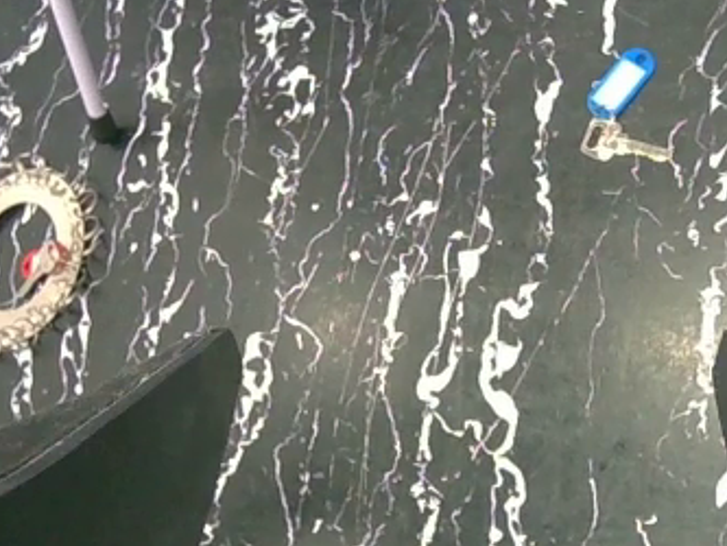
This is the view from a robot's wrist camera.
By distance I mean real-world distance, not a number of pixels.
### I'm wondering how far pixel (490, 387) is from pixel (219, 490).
7.6 in.

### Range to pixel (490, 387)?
19.3 in.

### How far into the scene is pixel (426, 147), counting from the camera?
21.5 in.

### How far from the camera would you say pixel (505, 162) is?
20.3 in.

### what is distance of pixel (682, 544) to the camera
16.5 in.

